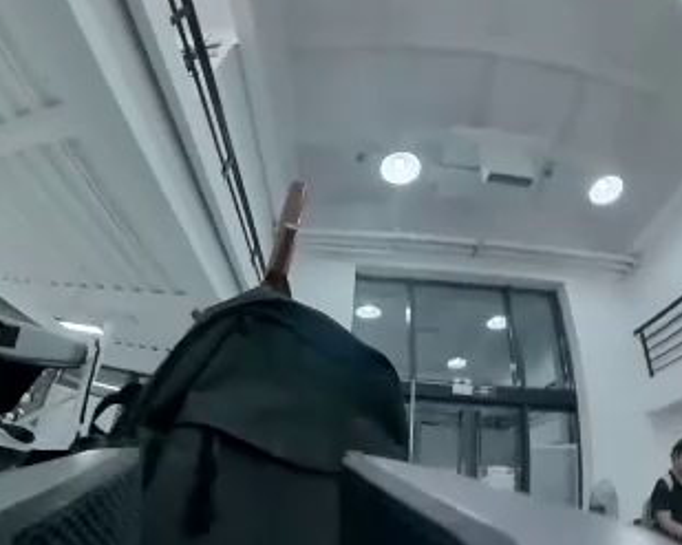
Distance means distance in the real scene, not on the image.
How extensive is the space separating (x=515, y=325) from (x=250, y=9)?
5653 millimetres

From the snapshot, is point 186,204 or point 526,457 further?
point 526,457

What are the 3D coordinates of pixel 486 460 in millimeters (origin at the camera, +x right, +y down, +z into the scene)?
(2113, 2487, 4261)

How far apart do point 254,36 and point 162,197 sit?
269.2 centimetres

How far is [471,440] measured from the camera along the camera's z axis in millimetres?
4406

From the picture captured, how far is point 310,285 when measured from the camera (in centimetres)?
526.8

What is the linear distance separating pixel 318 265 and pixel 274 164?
5.938 ft

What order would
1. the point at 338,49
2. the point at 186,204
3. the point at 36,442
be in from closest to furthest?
1. the point at 36,442
2. the point at 186,204
3. the point at 338,49

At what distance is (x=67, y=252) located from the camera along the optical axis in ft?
7.782

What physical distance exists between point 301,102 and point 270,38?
3.567 ft

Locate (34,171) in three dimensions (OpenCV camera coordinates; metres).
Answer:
(-1.978, -0.739, 1.576)

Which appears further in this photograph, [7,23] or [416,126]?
[416,126]

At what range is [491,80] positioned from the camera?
4.291 meters

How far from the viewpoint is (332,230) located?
5.341 metres

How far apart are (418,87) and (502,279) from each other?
3.165 metres

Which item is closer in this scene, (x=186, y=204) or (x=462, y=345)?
(x=186, y=204)

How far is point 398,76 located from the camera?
4.300m

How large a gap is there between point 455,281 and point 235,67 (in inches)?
177.55

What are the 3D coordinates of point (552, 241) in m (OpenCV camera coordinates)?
(3.708, -0.553, 5.712)

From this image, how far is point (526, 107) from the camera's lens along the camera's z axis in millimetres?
4533

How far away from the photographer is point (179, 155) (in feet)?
5.203

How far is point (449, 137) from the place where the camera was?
4.481 meters

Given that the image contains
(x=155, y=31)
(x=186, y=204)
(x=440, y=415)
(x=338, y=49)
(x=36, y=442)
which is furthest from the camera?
(x=440, y=415)
